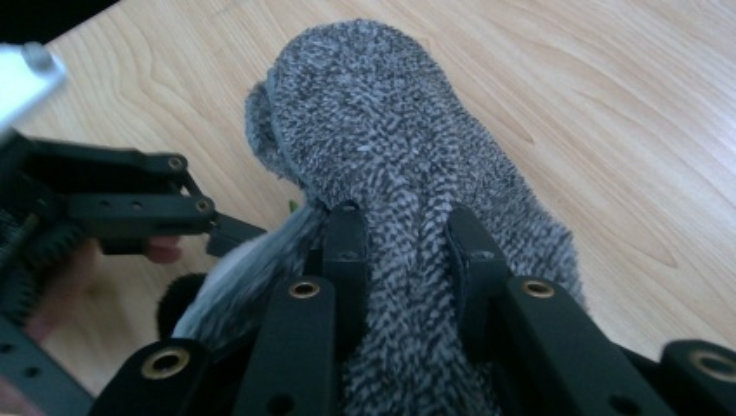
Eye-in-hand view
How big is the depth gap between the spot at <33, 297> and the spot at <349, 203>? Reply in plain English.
Approximately 26 millimeters.
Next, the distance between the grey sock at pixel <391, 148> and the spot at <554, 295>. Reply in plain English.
54 millimeters
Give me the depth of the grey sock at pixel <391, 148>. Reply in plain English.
103 millimeters from the camera.
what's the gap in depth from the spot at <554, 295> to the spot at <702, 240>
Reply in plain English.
129 millimeters farther.
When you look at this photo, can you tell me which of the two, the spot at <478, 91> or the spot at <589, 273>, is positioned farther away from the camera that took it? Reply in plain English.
It would be the spot at <478, 91>.
